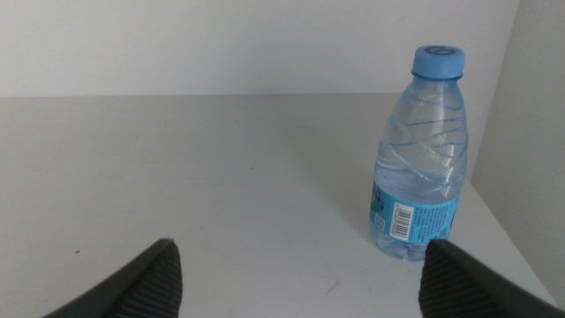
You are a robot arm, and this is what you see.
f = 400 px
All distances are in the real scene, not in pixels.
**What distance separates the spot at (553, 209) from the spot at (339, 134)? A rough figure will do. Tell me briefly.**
Around 28 cm.

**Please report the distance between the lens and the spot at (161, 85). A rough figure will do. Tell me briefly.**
Roughly 61 cm.

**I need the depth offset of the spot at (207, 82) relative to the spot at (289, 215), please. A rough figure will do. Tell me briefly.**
By about 24 cm.

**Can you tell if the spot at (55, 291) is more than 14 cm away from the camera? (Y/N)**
Y.

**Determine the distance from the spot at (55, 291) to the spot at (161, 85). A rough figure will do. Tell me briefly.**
The distance is about 38 cm.

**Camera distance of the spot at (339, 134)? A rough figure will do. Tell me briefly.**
52 cm or so.

